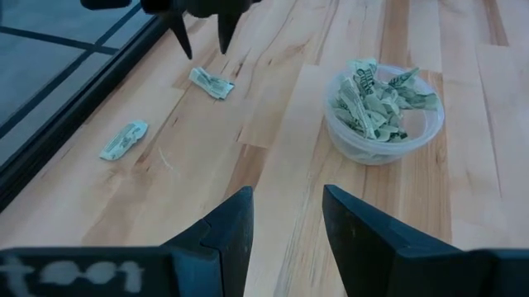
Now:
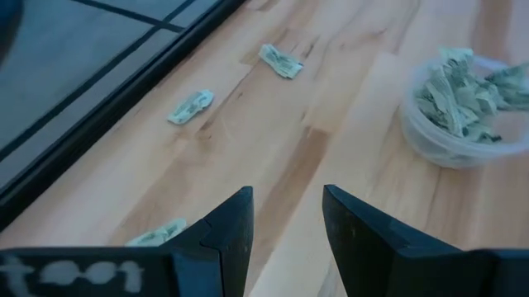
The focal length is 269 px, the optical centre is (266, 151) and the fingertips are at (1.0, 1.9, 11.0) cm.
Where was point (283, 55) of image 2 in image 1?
[214, 77]
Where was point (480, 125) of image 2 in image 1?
[389, 126]
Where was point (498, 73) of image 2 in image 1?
[398, 78]
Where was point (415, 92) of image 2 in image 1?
[332, 102]
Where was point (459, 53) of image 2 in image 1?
[365, 63]
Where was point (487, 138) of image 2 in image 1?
[396, 136]
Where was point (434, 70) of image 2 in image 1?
[343, 81]
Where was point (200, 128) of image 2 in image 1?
[136, 161]
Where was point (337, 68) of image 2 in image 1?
[266, 84]
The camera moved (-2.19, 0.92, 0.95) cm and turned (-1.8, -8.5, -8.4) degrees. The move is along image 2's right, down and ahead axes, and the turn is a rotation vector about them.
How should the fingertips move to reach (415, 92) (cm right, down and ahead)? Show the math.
Match in image 1: (332, 102)
Lens distortion: small
Without the rotation = (332, 102) rotated by (1.8, 8.5, 8.4) degrees = (384, 104)
Disparity in x = 384 − 415 = -31 px
Pixels from centre = 384 − 266 = 118 px
Depth = (focal length × move right − pixels from centre × move ahead) ÷ disparity = (269 × (-2.19) − 118 × 0.95) ÷ (-31) = (-589.11 − 112.1) ÷ (-31) = -701.21 ÷ (-31) = 22.6 cm
Right of the camera ≈ 12.7 cm
Down from the camera ≈ -5.0 cm
Offset = (right, down, depth) − fingertips = (12.7, -5.0, 22.6) − (1.0, 1.9, 11.0) = (11.7, -6.9, 11.6) cm
Between the fingers? no
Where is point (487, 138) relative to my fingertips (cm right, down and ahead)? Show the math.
Match in image 1: (396, 136)
Lens distortion: small
Without the rotation = (396, 136) rotated by (1.8, 8.5, 8.4) degrees = (451, 150)
Disparity in x = 451 − 487 = -36 px
Pixels from centre = 451 − 266 = 185 px
Depth = (focal length × move right − pixels from centre × move ahead) ÷ disparity = (269 × (-2.19) − 185 × 0.95) ÷ (-36) = (-589.11 − 175.75) ÷ (-36) = -764.86 ÷ (-36) = 21.2 cm
Right of the camera ≈ 17.7 cm
Down from the camera ≈ -1.1 cm
Offset = (right, down, depth) − fingertips = (17.7, -1.1, 21.2) − (1.0, 1.9, 11.0) = (16.7, -3.0, 10.2) cm
Between the fingers? no
